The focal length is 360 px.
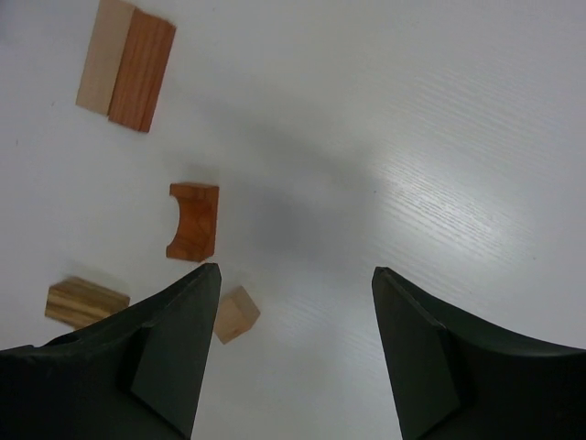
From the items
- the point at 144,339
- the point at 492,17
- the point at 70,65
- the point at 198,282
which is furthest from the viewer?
the point at 70,65

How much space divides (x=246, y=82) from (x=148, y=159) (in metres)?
0.11

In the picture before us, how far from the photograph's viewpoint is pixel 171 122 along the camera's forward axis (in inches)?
11.78

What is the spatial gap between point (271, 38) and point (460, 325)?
0.864 feet

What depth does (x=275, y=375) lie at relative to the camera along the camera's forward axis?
0.32 meters

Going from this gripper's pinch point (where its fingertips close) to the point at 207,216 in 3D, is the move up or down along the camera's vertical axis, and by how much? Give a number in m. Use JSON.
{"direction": "up", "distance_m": 0.028}

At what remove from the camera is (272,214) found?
0.30 metres

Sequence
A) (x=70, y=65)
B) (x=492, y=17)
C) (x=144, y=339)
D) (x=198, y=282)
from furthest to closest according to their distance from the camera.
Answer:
1. (x=70, y=65)
2. (x=492, y=17)
3. (x=198, y=282)
4. (x=144, y=339)

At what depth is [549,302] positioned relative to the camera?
0.28m

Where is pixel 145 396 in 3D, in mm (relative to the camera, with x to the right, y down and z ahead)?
(-34, 38, 79)

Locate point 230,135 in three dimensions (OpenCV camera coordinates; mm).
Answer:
(-57, -73, 294)

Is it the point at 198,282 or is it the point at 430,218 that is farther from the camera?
the point at 430,218

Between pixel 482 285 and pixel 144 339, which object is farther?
pixel 482 285

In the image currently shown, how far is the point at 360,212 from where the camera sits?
0.29 m

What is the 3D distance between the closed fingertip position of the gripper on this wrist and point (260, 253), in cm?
15.8

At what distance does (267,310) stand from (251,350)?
0.136 ft

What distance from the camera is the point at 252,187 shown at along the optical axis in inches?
11.69

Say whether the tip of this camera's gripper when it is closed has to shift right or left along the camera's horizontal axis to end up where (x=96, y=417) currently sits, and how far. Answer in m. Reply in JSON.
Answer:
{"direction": "left", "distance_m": 0.032}

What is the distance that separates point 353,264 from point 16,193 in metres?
0.32

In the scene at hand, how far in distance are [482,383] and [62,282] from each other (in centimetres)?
36.0

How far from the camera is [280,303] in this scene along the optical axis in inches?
12.12

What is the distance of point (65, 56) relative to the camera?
30.5cm

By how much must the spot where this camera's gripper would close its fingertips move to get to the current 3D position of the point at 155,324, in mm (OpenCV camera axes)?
(-32, 2, -63)

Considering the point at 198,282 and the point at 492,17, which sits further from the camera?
the point at 492,17

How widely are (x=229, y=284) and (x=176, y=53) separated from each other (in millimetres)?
196

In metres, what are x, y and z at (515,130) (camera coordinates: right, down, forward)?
(0.159, -0.069, 0.262)

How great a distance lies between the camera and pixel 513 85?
0.26m
